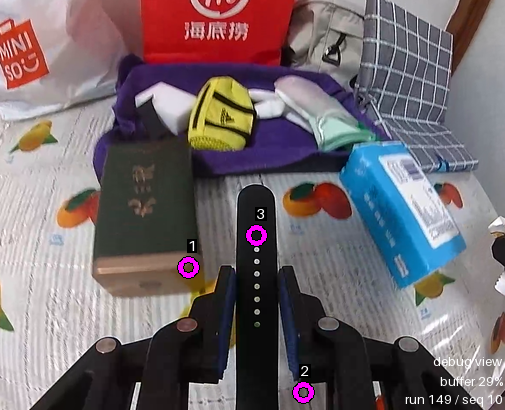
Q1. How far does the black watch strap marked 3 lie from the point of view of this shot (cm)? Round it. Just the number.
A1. 13

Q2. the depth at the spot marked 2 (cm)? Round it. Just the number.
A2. 17

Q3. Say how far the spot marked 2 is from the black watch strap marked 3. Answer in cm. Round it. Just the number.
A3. 15

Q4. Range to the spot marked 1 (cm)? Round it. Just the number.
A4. 17

